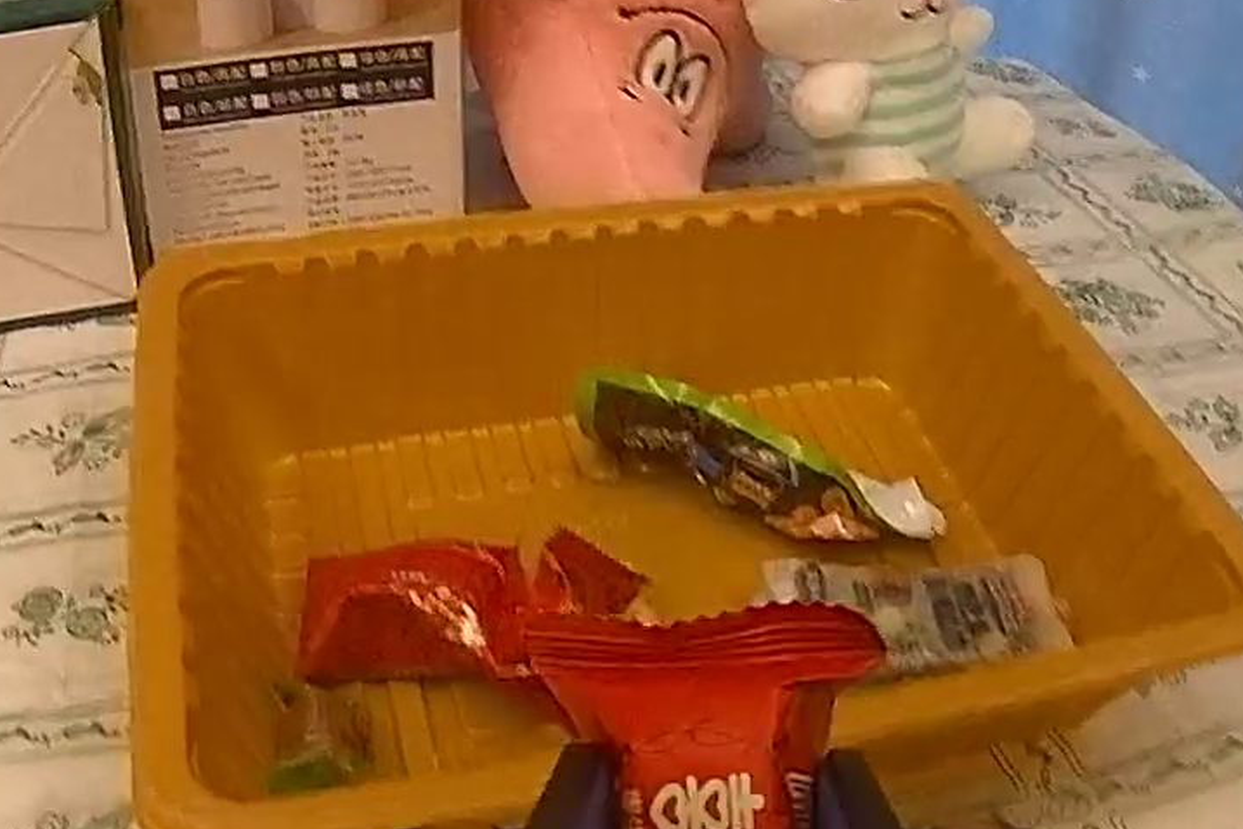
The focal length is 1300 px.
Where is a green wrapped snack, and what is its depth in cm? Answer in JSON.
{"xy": [735, 450], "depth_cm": 38.2}
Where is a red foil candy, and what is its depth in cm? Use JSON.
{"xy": [406, 607], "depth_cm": 32.2}
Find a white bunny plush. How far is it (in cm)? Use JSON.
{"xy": [874, 9], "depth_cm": 50.6}
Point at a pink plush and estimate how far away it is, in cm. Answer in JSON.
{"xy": [605, 23], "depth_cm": 50.9}
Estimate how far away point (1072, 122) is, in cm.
69.1
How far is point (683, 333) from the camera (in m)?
0.428
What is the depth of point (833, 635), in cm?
15.4
